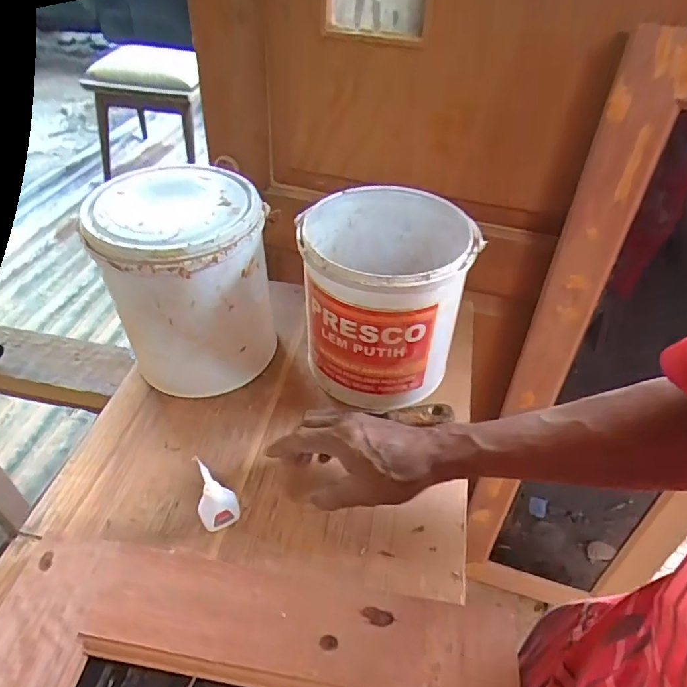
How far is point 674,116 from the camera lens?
2.043 feet

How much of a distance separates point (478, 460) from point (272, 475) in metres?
0.21

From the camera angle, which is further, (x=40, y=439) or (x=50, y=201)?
(x=50, y=201)

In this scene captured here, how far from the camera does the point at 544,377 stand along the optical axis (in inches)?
32.82

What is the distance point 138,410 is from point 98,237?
0.678 ft

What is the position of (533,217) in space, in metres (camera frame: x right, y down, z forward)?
(0.308, -0.205, 0.801)

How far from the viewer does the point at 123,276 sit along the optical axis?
47.3 cm

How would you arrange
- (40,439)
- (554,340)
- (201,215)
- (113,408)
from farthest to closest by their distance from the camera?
(40,439) > (554,340) > (113,408) > (201,215)

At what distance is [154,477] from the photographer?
509 millimetres

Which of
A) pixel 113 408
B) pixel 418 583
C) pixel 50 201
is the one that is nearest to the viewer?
pixel 418 583

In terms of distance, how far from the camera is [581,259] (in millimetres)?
740

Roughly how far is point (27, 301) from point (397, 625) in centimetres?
182.5

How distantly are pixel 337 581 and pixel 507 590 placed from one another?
1.02 m

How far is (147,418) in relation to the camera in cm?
56.3

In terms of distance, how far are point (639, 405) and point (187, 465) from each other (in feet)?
1.40

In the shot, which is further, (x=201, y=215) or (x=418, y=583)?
(x=201, y=215)

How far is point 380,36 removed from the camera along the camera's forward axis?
716 millimetres

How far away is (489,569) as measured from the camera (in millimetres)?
1243

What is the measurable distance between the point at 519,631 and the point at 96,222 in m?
1.32

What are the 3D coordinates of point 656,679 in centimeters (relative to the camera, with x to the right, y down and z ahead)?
(17.5, 18.8, 27.7)

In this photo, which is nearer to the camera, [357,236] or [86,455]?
[86,455]

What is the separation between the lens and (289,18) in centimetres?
69.8

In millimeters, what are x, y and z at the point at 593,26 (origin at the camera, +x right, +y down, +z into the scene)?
(293, -371, 578)
